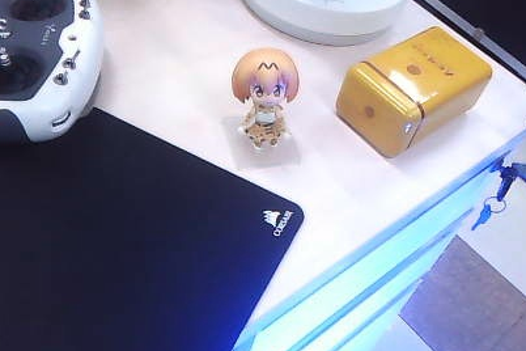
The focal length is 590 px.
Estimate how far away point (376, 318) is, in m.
0.901
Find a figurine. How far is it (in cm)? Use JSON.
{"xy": [266, 77], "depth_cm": 47.1}
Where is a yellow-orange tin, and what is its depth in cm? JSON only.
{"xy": [397, 96], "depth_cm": 53.4}
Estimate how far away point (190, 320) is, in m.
0.422
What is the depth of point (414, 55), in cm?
57.5
